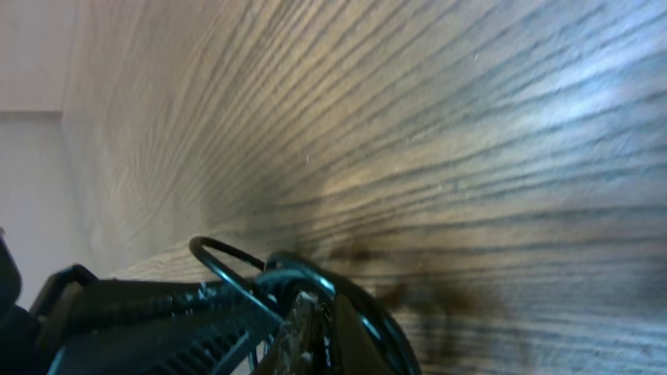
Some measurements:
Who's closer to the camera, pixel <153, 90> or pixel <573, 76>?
Pixel <573, 76>
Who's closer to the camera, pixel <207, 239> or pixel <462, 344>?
Pixel <462, 344>
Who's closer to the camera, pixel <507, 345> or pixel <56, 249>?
Pixel <507, 345>
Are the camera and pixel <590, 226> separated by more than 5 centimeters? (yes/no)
Yes
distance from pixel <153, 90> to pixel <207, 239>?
16.1 centimeters
